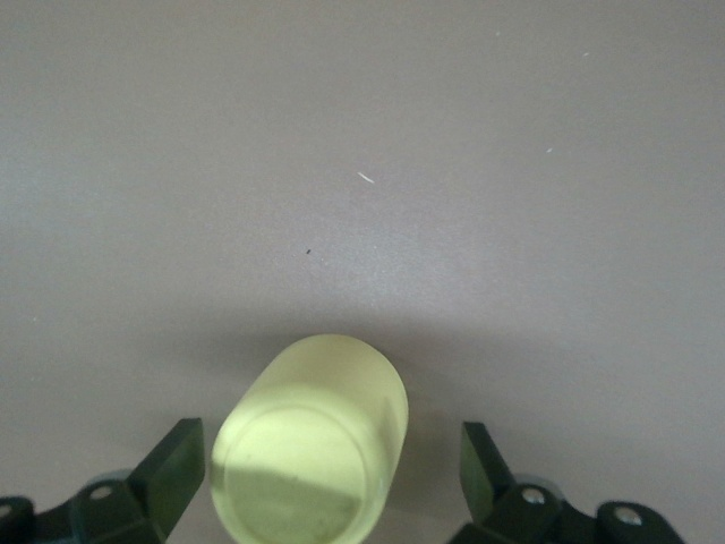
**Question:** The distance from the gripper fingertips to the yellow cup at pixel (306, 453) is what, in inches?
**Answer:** Right now, the yellow cup at pixel (306, 453) is 1.4 in from the gripper tips.

